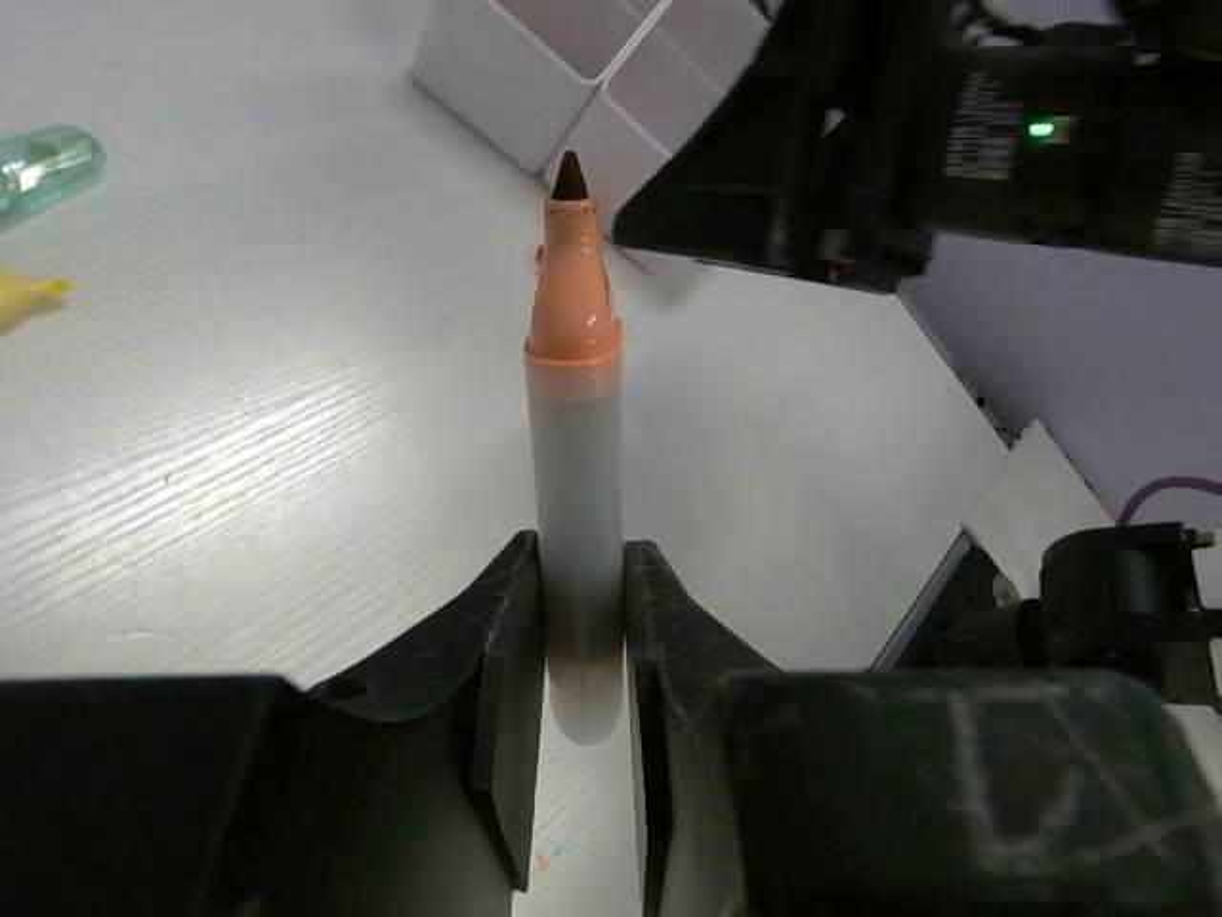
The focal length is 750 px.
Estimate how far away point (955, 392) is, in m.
0.610
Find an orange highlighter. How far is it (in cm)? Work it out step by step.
Position in the image: (575, 344)
Endpoints: (533, 448), (619, 448)
Span in pixels = 619 - 533 = 86 px
Real span ≈ 1.3 cm
Depth = focal length · real span / span in pixels = 750 · 1.3 / 86 = 11.3 cm
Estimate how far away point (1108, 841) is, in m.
0.031
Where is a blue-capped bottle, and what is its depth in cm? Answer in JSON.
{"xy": [48, 163], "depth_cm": 28.7}
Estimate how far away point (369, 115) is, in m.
0.390
